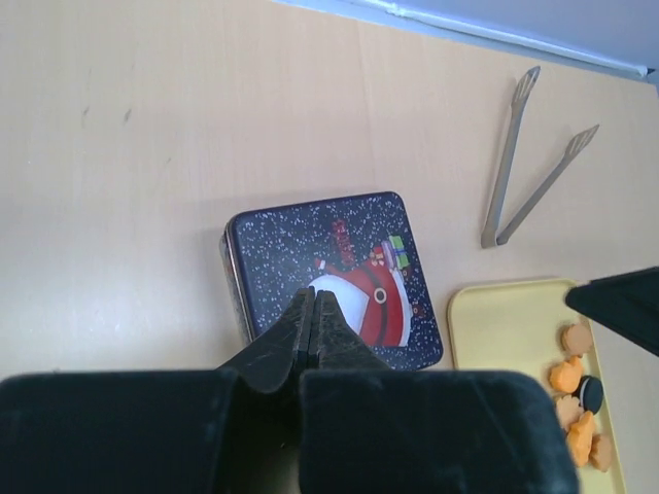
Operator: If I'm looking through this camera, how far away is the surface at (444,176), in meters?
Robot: 0.49 m
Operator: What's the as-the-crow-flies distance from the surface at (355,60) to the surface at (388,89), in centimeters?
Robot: 5 cm
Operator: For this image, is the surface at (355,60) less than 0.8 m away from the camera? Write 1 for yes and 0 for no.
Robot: 1
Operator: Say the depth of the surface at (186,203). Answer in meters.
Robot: 0.37 m
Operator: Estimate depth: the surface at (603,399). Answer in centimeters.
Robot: 51 cm
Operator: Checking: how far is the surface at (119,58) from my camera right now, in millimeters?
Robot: 377 mm
